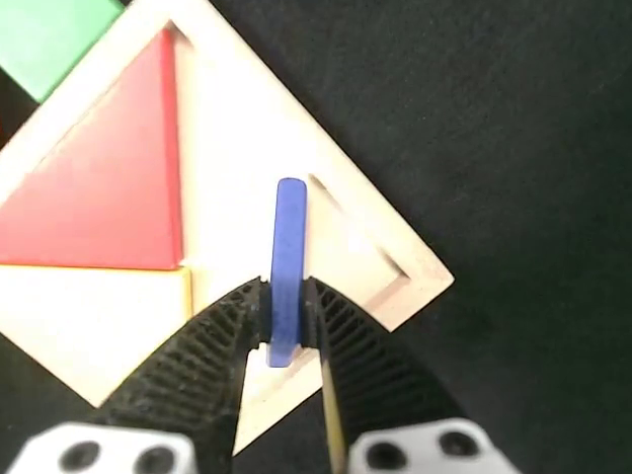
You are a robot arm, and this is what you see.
nearer to lens (the spot at (231, 56) / the spot at (419, 297)) - the spot at (231, 56)
nearer to lens (the spot at (530, 207) / the spot at (105, 65)) - the spot at (105, 65)
viewer distance to the spot at (387, 194) - 0.152 metres
the spot at (105, 65) to the spot at (231, 56) dist - 0.036 metres
camera depth of the spot at (413, 277) - 0.155 metres
measured depth of the spot at (64, 328) - 0.158 metres
